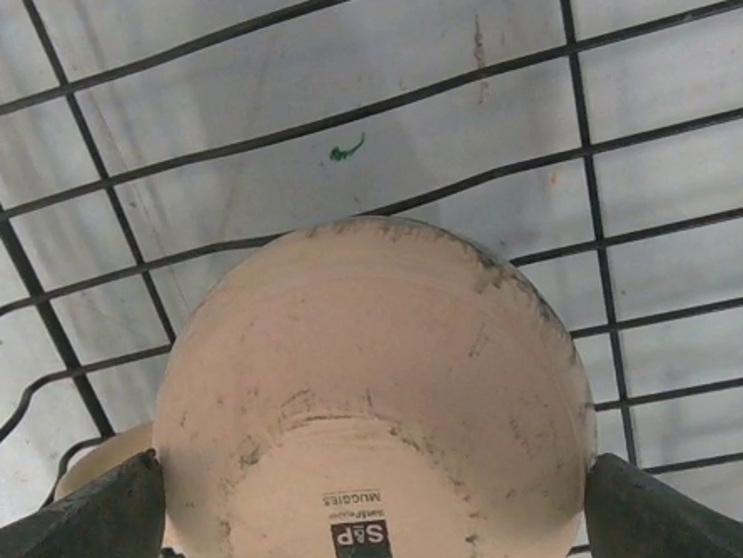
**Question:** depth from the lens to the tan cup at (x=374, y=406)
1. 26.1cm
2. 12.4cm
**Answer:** 2

